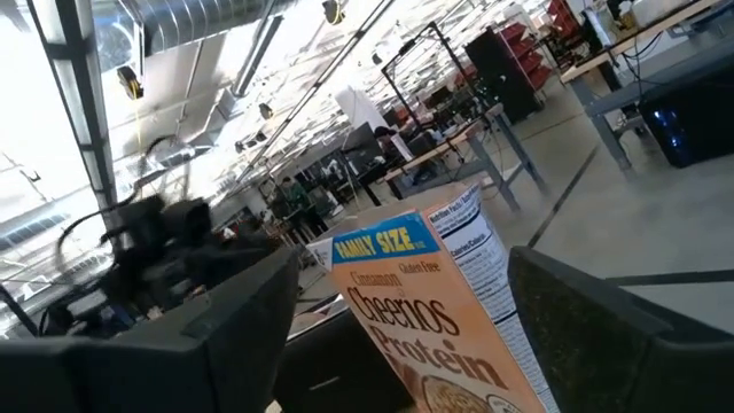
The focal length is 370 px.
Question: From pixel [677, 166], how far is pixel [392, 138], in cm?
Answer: Roughly 237.5 cm.

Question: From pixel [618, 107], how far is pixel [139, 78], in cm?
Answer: Roughly 376.7 cm.

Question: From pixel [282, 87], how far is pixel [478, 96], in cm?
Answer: Roughly 265.9 cm.

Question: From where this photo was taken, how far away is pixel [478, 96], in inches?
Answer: Looks like 144.6 in.

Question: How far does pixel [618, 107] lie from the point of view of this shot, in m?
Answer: Estimated at 2.607 m.

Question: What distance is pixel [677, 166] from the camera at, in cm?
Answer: Close to 238.3 cm.

